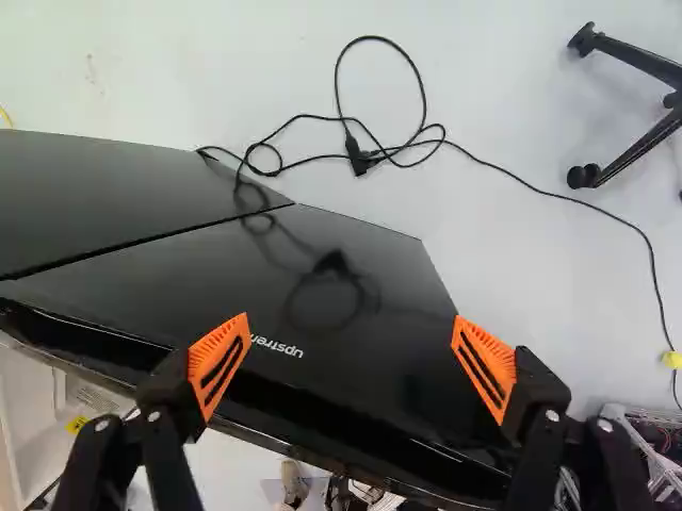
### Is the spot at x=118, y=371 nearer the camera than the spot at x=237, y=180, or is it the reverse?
the spot at x=118, y=371

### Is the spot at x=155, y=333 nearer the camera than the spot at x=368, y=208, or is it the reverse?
the spot at x=155, y=333

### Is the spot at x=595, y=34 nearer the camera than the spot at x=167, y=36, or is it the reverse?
the spot at x=595, y=34

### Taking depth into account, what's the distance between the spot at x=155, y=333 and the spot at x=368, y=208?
789 mm

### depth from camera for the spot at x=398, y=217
911 mm

